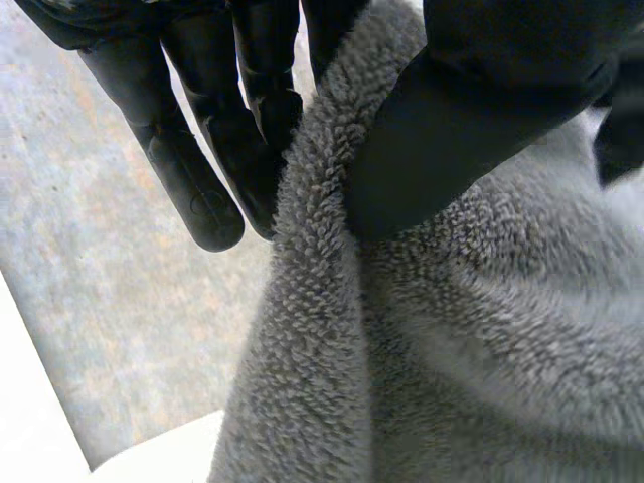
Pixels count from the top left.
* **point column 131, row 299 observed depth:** 69.0 centimeters
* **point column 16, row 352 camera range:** 64.0 centimeters
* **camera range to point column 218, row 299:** 71.4 centimeters
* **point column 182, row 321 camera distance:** 70.5 centimeters
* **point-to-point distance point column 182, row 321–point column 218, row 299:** 7.4 centimeters
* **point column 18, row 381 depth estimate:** 63.2 centimeters
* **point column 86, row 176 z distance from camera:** 66.8 centimeters
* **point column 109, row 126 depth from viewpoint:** 67.0 centimeters
